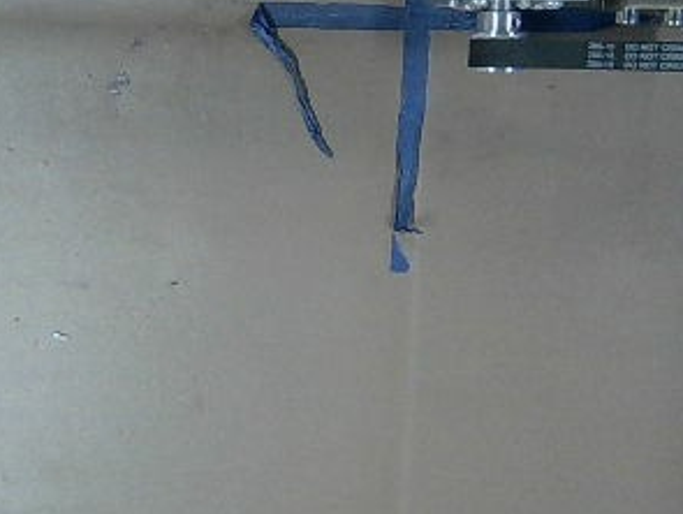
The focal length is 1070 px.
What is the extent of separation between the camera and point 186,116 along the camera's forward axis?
0.427 meters

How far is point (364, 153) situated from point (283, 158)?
0.107 feet

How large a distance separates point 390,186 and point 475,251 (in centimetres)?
4.4

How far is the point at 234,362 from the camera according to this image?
447 mm

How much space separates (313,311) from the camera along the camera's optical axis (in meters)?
0.444

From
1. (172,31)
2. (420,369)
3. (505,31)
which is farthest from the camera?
(420,369)

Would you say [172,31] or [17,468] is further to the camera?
[17,468]

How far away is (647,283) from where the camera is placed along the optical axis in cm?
44.5

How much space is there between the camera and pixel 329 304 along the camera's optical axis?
0.443 metres

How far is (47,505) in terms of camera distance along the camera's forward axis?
17.99 inches

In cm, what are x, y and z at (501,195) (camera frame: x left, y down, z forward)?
(-6.4, -2.5, 43.7)

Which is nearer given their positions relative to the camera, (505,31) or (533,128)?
(505,31)

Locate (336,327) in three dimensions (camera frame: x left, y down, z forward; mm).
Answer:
(2, 29, 445)

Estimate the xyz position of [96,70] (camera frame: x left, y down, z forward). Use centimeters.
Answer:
(9.9, -7.5, 42.3)

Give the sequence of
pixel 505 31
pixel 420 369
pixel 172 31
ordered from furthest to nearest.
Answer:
pixel 420 369 > pixel 172 31 > pixel 505 31

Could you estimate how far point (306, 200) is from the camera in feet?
1.428

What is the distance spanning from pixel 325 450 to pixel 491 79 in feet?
0.551

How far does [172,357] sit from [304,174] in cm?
9.5

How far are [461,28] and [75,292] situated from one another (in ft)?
0.624

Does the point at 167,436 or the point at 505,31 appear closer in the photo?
the point at 505,31

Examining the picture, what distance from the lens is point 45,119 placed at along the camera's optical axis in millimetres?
426

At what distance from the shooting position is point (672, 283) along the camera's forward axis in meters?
0.445

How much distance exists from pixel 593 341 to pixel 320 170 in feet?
0.433
